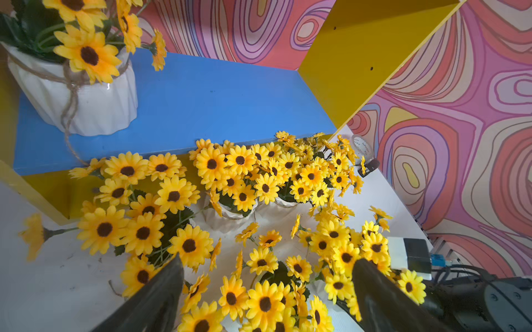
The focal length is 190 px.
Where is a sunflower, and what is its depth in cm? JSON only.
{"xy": [192, 242], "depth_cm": 19.0}
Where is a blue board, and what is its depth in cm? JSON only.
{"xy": [248, 100], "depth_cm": 35.5}
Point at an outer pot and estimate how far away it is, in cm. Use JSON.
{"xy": [106, 114], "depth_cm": 19.6}
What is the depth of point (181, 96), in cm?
29.2
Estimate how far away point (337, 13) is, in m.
0.400
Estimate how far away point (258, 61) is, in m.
0.665
